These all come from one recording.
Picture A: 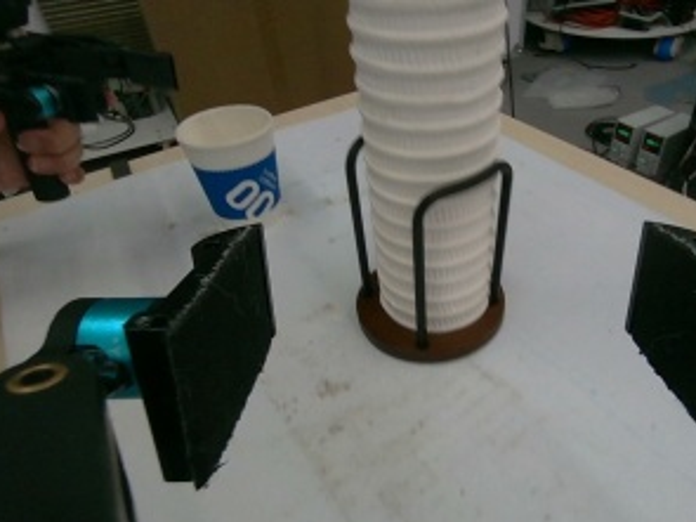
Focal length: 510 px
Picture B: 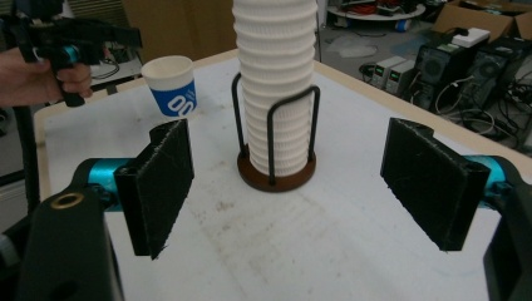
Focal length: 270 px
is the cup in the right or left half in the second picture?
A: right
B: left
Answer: B
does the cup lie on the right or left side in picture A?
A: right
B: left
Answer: B
